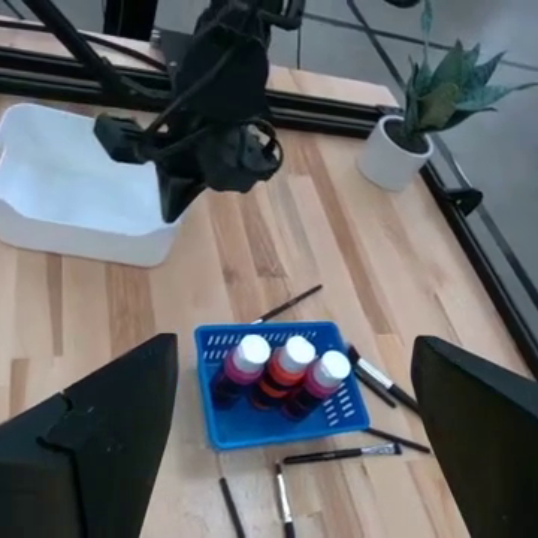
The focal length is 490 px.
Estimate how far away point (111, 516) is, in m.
0.07
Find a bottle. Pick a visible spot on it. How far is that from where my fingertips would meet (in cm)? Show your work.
Where the fingertips would meet: pixel (299, 355), depth ≈ 10.9 cm
Bottle: pixel (242, 365), depth ≈ 40.7 cm
Ahead = object depth - fingertip depth = 40.7 - 10.9 = 29.8 cm
Right of the fingertips ≈ -1.8 cm
Down from the fingertips ≈ 5.9 cm
Straight-line distance = √(ahead² + right² + down²) = √(29.8² + (-1.8)² + 5.9²) = 30.4 cm
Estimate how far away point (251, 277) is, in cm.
58.5
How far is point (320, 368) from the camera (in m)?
0.42
